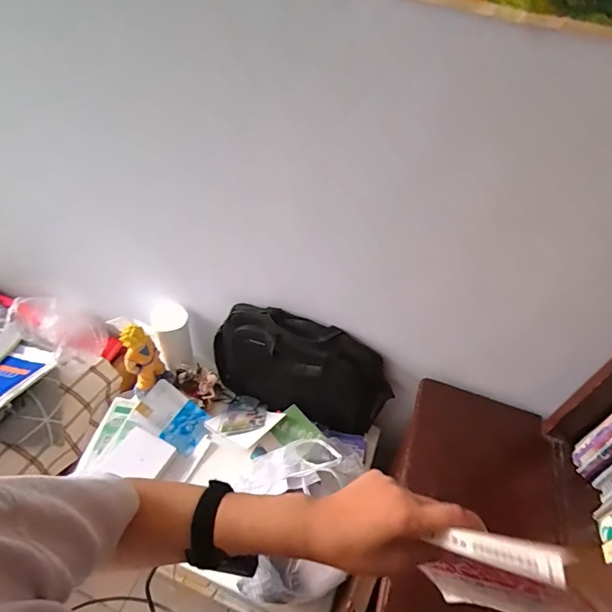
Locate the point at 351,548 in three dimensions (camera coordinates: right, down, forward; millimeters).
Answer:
(39, 207, 354)

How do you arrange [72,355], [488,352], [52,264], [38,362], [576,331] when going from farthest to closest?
[52,264], [72,355], [38,362], [488,352], [576,331]

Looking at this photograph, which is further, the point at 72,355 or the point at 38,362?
the point at 72,355

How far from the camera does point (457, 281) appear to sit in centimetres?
90.5

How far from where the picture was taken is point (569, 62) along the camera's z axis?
530mm

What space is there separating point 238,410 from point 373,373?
347 millimetres

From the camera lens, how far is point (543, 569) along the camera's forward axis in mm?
282

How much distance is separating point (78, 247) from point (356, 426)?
3.327 ft

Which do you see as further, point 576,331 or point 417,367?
point 417,367

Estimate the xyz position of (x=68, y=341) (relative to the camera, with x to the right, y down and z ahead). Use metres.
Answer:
(-0.643, 0.096, 1.122)

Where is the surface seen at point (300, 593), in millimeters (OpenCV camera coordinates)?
(-9, 500, 719)

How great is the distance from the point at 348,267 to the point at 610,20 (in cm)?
68.7

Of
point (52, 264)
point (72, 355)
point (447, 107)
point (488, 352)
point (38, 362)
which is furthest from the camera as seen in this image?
point (52, 264)

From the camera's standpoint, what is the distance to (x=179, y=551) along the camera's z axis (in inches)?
14.94

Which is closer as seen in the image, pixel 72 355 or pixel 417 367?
pixel 417 367

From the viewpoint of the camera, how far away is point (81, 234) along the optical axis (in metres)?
1.258

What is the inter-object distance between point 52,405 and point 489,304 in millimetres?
1073

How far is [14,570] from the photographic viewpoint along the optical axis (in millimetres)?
201

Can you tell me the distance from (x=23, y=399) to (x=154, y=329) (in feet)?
1.164

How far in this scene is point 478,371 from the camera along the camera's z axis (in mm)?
941

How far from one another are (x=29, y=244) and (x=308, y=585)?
1.265m

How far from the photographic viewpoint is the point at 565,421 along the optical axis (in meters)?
0.781

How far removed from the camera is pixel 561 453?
2.628 ft
